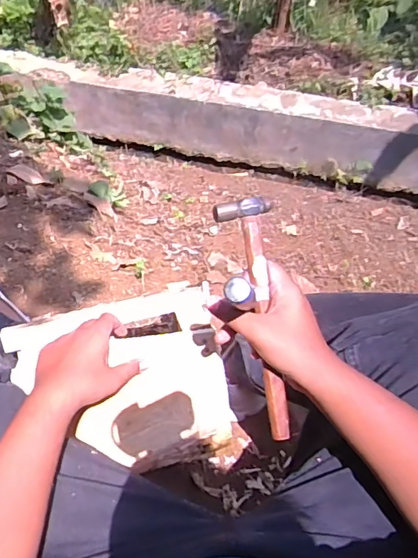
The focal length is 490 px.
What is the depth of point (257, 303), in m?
0.505
